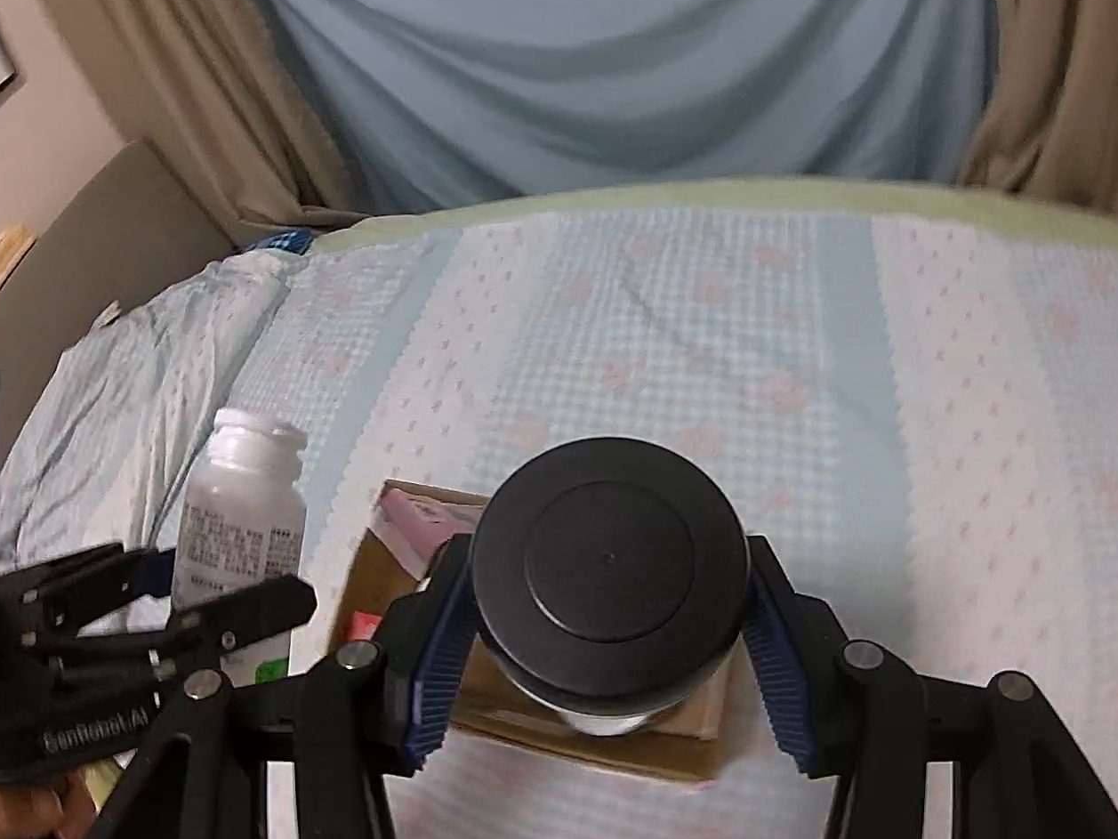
How wide is the black round lid, for grasping purposes?
a: 95 millimeters
b: 47 millimeters
c: 192 millimeters
Answer: b
Which object has the greater depth, the cardboard box or the black round lid?
a: the cardboard box
b: the black round lid
Answer: a
